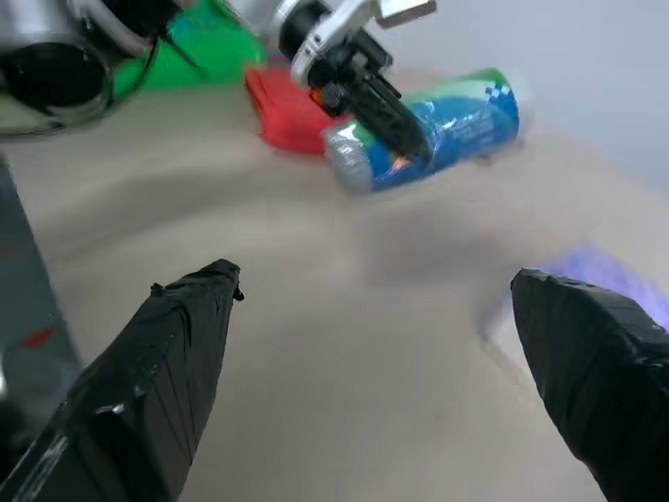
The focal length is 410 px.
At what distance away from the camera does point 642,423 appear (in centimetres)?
5.9

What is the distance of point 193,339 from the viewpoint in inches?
2.87

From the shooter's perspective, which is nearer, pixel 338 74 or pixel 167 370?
pixel 167 370

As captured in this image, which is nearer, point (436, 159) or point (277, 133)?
point (436, 159)

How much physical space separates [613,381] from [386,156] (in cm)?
25.7

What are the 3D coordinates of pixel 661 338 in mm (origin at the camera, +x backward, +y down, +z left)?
(-63, 13, -52)

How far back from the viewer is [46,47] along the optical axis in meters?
0.266

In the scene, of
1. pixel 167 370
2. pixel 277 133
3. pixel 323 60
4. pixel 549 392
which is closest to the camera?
pixel 167 370

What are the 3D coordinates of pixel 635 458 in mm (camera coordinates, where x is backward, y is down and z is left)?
(-61, 31, -46)

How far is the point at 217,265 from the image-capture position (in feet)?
0.329

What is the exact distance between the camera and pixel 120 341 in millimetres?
64

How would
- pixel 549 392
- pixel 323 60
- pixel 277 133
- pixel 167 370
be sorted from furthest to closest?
pixel 277 133 > pixel 323 60 > pixel 549 392 > pixel 167 370

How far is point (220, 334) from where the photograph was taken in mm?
89

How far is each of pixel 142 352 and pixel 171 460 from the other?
0.019m

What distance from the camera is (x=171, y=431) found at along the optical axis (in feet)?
0.211

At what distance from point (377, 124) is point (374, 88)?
1.01 inches

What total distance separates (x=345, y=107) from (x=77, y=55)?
0.615 ft

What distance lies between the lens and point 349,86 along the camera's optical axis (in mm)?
294

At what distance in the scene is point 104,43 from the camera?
0.291m

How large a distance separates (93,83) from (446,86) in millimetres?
269

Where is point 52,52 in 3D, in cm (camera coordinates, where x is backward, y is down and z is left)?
(-26.9, -13.3, 18.4)

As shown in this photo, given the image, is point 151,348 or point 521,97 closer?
point 151,348

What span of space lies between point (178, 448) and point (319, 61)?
28.0 centimetres
